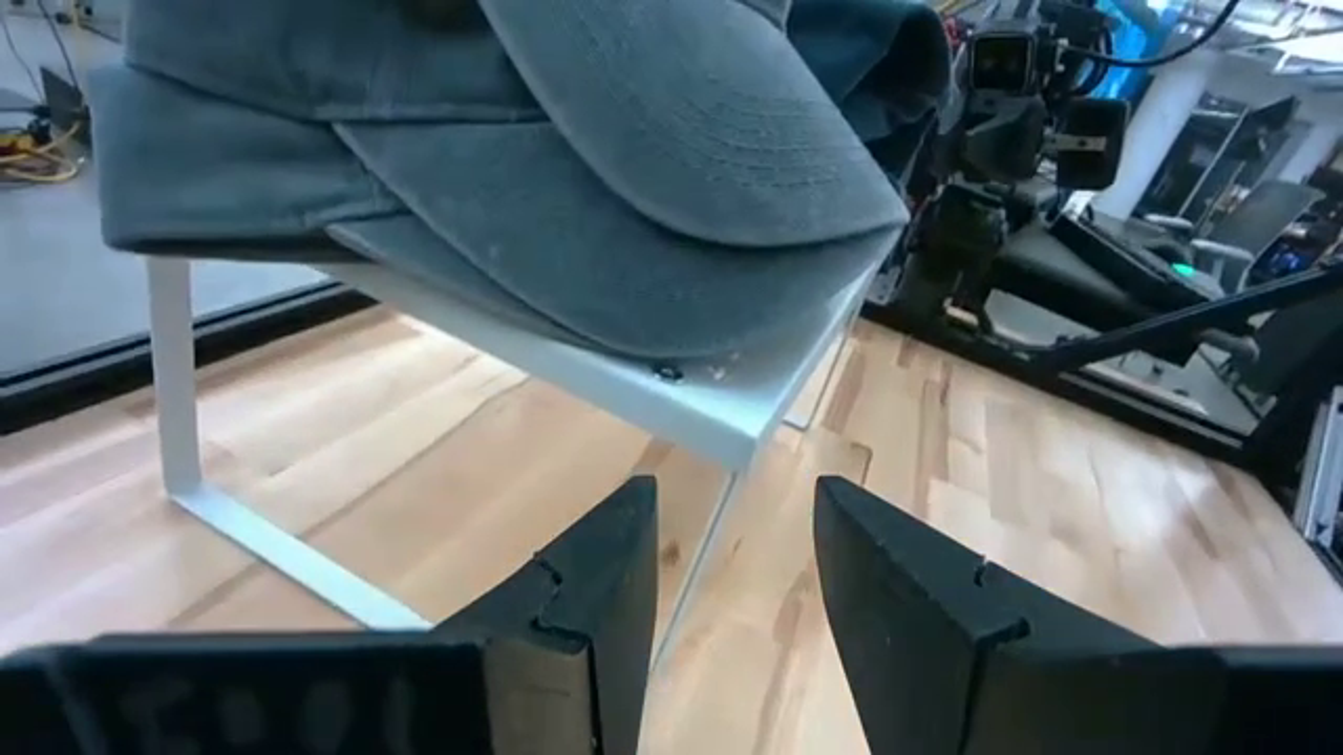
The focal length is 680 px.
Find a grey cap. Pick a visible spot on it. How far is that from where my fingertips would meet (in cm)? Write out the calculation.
Where the fingertips would meet: at (740, 503), depth ≈ 11.0 cm
Grey cap: at (567, 168), depth ≈ 17.8 cm
Ahead = object depth - fingertip depth = 17.8 - 11.0 = 6.8 cm
Right of the fingertips ≈ -3.9 cm
Down from the fingertips ≈ -7.6 cm
Distance = √(ahead² + right² + down²) = √(6.8² + (-3.9)² + (-7.6)²) = 10.9 cm
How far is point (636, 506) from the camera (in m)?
0.090
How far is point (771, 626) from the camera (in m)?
0.314
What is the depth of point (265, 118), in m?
0.177
